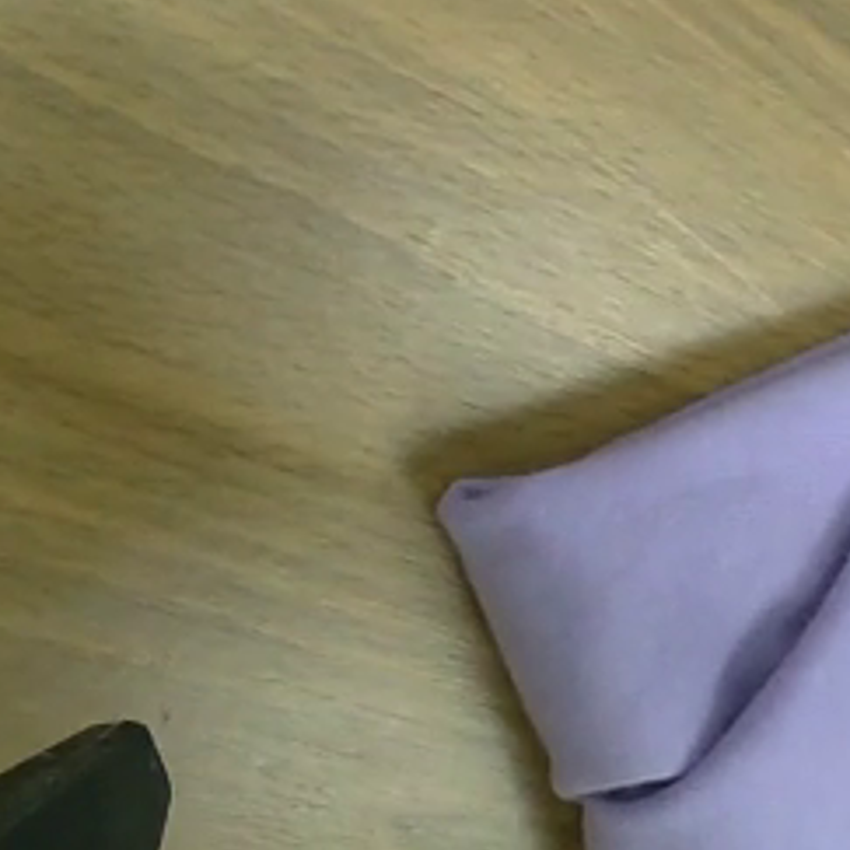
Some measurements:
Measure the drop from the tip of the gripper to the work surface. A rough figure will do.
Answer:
~6 centimetres.
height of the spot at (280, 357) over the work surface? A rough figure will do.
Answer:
~0 centimetres.
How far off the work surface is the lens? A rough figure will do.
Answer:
~18 centimetres.
